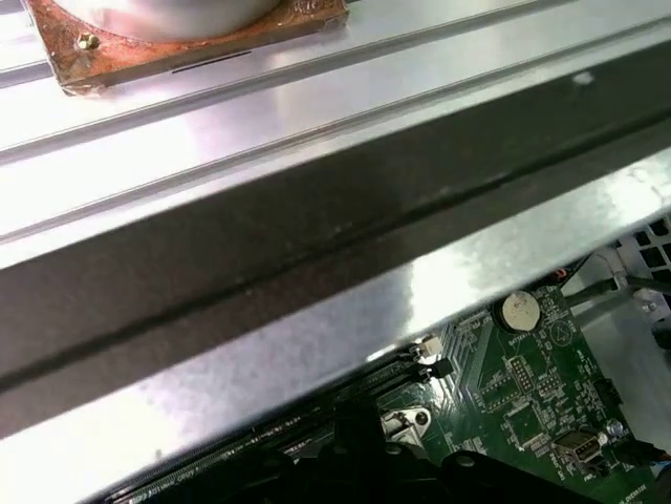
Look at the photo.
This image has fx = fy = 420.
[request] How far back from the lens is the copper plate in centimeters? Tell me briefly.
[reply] The camera is 20.3 centimeters from the copper plate.
